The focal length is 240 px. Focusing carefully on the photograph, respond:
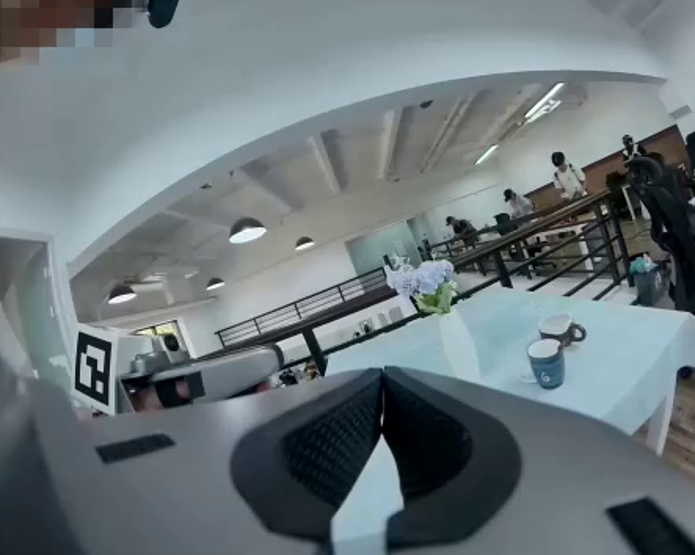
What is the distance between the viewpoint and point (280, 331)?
147.3 cm

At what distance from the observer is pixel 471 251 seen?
135.0 cm

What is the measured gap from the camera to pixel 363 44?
4.073 feet

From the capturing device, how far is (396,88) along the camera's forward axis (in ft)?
4.190

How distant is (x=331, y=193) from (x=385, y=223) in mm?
1416

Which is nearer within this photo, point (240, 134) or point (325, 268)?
point (240, 134)

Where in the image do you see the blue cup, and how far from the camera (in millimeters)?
(546, 362), 370 millimeters

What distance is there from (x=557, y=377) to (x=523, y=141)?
6429mm

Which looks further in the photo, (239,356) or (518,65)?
(518,65)

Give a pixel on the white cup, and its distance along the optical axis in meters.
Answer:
(559,331), 0.464 meters

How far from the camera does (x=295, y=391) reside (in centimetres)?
9.4

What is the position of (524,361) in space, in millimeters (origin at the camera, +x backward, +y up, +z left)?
(-525, -243, -469)

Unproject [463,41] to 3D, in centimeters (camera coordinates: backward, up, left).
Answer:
(-118.6, 186.2, -86.2)

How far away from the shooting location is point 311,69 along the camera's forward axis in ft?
4.209

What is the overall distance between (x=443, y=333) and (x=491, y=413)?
545mm

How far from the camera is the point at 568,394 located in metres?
0.341

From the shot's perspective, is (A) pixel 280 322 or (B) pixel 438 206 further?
(A) pixel 280 322

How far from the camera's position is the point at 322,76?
1288mm

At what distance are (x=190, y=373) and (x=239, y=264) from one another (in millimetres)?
5933
